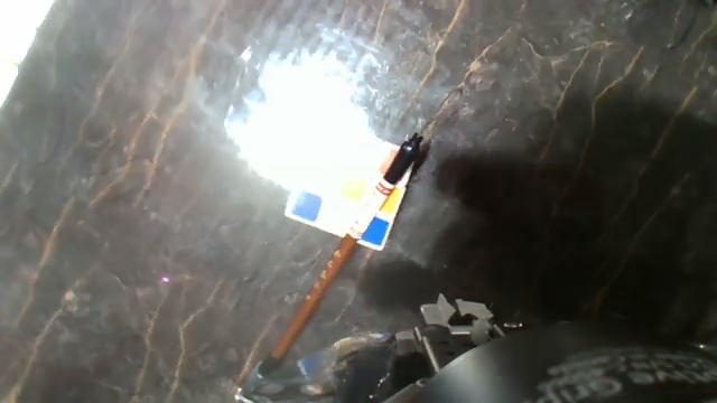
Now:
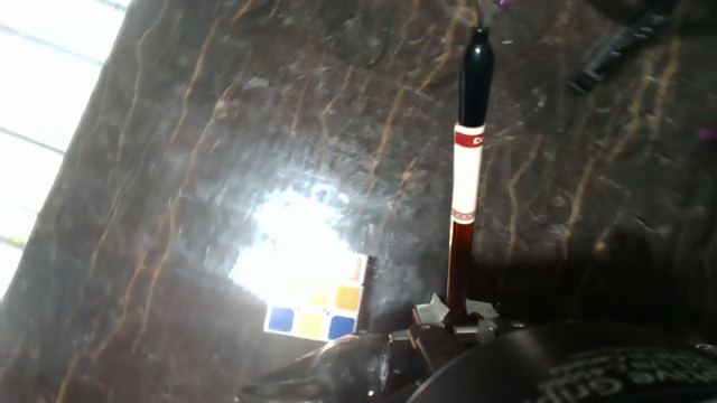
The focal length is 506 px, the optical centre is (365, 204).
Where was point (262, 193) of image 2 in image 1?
[300, 54]
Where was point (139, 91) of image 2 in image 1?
out of view
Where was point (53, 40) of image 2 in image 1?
out of view
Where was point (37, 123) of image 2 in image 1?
out of view
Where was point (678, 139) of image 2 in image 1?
out of view
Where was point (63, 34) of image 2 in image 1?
out of view
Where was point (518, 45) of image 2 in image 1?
out of view
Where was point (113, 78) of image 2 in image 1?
out of view
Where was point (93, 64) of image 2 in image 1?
out of view
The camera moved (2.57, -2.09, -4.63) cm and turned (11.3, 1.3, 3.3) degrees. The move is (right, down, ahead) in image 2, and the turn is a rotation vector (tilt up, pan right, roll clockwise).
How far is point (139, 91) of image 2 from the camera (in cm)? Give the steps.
Same point in image 1: out of view, so can't triangulate
Depth by eye ≈ 37.3 cm
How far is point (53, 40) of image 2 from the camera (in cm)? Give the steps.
Same point in image 1: out of view, so can't triangulate
Depth by eye ≈ 37.6 cm
